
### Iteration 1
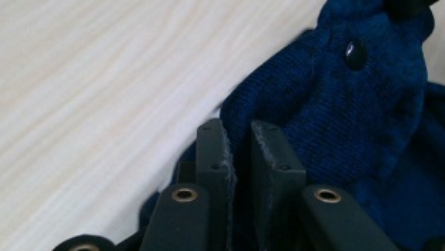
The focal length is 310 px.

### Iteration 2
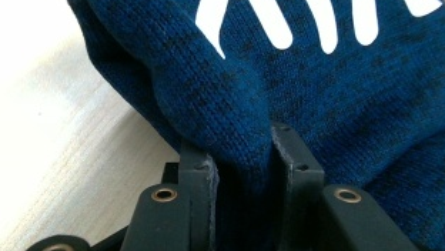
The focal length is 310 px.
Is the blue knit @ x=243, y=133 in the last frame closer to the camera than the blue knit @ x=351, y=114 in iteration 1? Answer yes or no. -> yes
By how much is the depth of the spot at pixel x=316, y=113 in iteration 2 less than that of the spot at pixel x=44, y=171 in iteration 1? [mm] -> 82 mm
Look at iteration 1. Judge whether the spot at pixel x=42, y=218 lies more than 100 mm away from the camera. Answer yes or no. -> yes
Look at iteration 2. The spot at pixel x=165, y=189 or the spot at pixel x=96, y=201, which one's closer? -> the spot at pixel x=165, y=189
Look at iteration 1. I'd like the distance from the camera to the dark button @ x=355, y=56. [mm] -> about 127 mm
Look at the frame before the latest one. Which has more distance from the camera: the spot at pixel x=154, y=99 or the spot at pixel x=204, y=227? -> the spot at pixel x=154, y=99
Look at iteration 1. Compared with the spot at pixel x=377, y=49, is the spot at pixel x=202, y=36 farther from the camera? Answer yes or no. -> yes
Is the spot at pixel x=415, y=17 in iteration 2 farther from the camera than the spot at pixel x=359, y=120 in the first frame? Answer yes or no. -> yes
